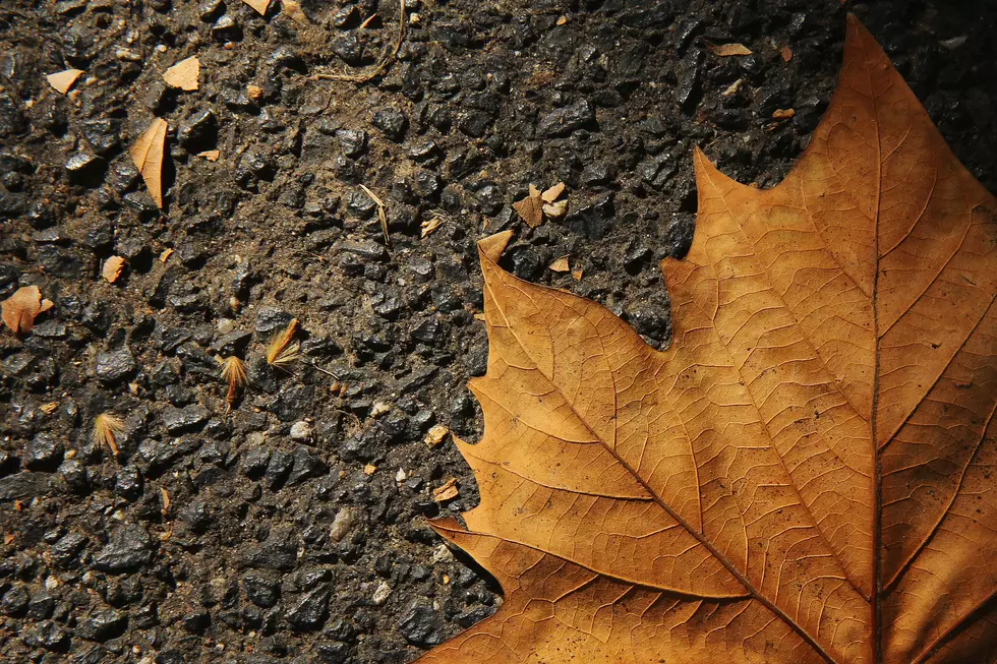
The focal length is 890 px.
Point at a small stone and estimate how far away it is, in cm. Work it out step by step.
Location: (124, 550)
Opposite edges: (95, 568), (148, 536)
Apparent span = √((148 − 95)² + (568 − 536)²) = 62 px
Actual span ≈ 1.3 cm
Depth = focal length × actual span / apparent span = 890 × 1.3 / 62 = 18.7 cm
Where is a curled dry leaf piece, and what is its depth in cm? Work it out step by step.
Location: (152, 158)
Opposite edges: (153, 118), (157, 206)
Apparent span = √((157 − 153)² + (206 − 118)²) = 88 px
Actual span ≈ 2.0 cm
Depth = focal length × actual span / apparent span = 890 × 2.0 / 88 = 20.2 cm
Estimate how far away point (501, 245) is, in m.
0.185
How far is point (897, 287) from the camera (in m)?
0.146
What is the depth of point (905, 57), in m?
0.181
